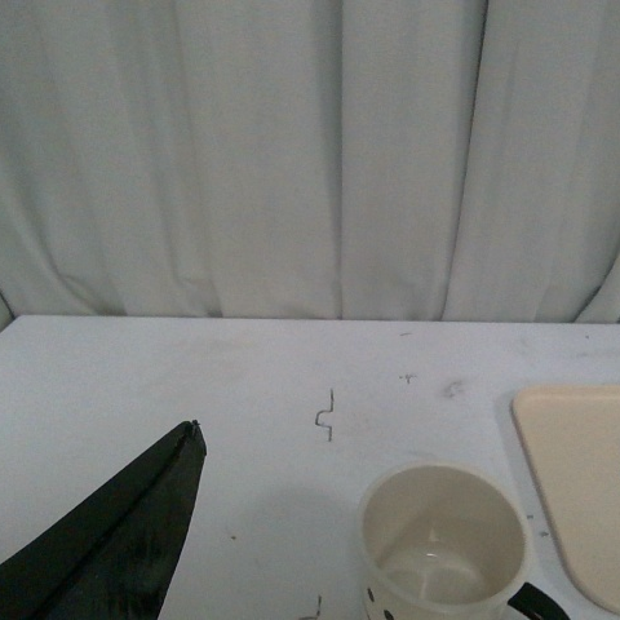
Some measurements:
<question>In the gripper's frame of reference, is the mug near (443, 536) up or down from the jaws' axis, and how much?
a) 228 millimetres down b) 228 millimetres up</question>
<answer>a</answer>
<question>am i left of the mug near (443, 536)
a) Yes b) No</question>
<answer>a</answer>
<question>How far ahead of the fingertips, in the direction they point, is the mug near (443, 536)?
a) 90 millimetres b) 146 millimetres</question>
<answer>b</answer>
